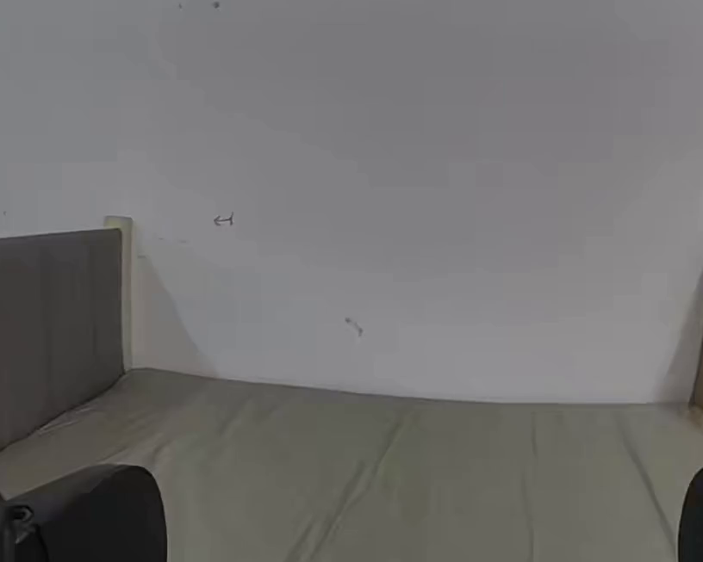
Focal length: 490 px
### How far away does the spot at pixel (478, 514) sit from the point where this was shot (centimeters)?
67.2 cm

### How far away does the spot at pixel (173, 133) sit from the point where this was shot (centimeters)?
114.0 cm

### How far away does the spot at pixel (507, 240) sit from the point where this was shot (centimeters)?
110.2 cm

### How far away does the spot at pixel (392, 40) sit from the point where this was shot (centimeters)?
106.0 cm

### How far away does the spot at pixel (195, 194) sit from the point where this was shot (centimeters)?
115.7 cm

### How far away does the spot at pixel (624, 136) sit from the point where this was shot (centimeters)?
103.3 cm

